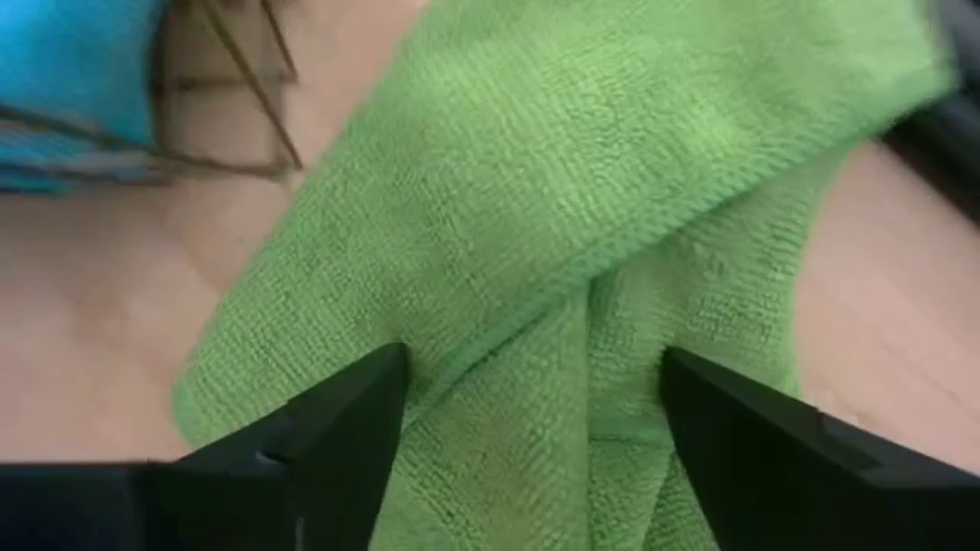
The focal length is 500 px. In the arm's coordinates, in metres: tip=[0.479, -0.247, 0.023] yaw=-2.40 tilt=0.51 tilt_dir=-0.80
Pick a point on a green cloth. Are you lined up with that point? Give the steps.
Green cloth: at (545, 224)
Spot straight below the gripper: (539, 361)
Gap right in the image ≈ 0.001 m
Gap up in the image ≈ 0.028 m
Image right, in the arm's axes = (cos(yaw), sin(yaw)) = (cos(-2.40), sin(-2.40)) = (-0.737, -0.675)
Image up, in the arm's axes = (-sin(yaw), cos(yaw)) = (0.675, -0.737)
Move = gap right · image right + gap up · image up = 0.001 · (-0.737, -0.675) + 0.028 · (0.675, -0.737) = (0.018, -0.021) m
Goal = tip + move = (0.479, -0.247) + (0.018, -0.021) = (0.497, -0.268) m
Length of the move = √(0.018² + (-0.021)²) = 0.028 m
Lined up (within 0.02 m)? 0.028 ≥ 0.02, so no
